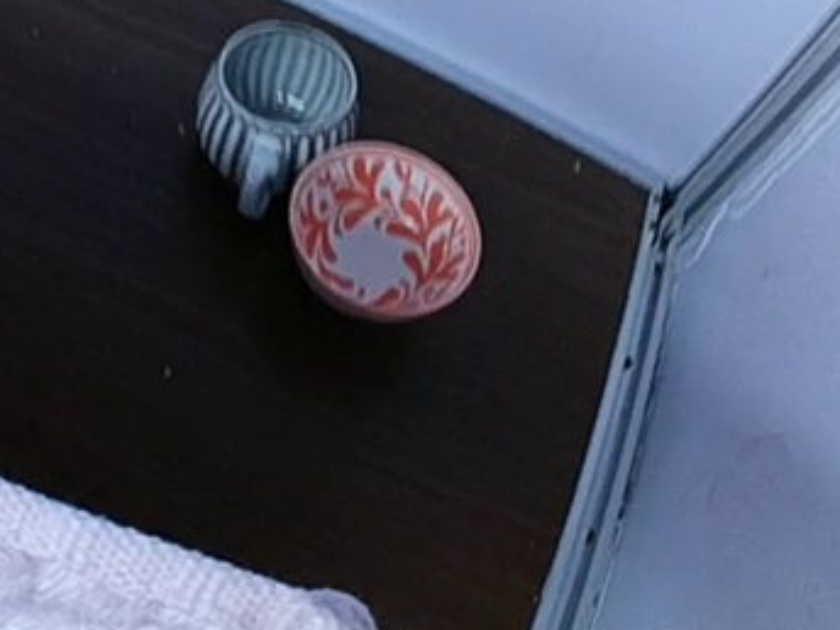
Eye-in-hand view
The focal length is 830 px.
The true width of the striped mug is 10.9 cm.
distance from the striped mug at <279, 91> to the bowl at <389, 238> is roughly 11.5 cm
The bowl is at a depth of 51.5 cm.
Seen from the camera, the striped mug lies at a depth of 51.4 cm.
